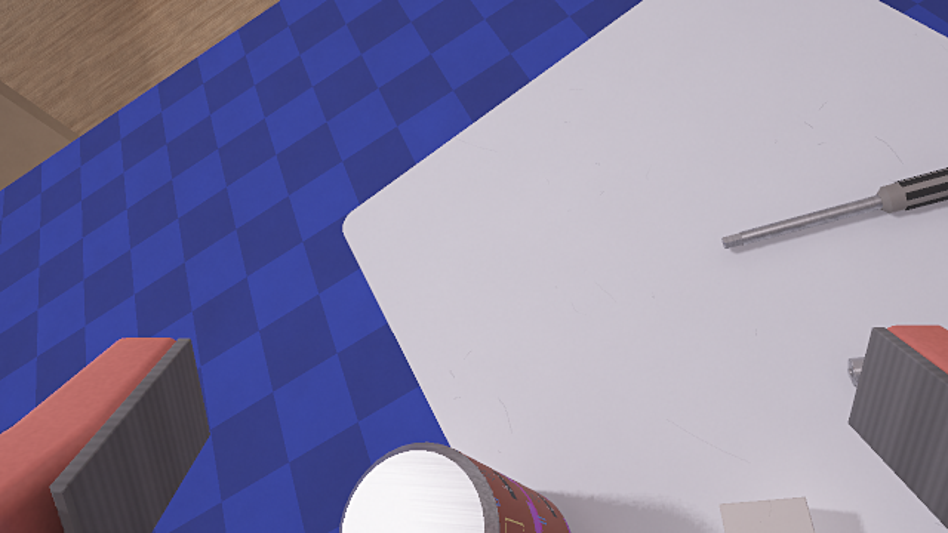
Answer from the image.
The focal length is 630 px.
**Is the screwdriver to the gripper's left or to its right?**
right

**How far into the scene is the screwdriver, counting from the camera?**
about 0.328 m

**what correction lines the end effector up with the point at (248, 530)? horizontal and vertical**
left by 0.148 m / down by 0.250 m

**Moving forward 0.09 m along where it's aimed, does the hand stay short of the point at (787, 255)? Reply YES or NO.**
YES

